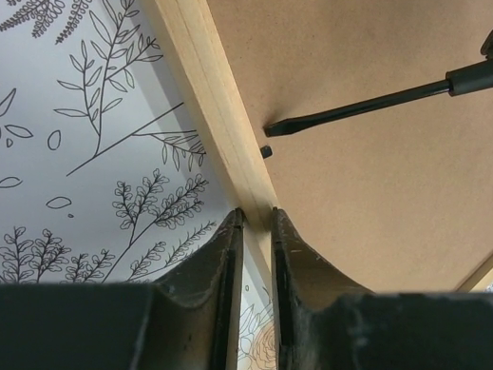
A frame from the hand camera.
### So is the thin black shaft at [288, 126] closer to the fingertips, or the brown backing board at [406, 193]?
The thin black shaft

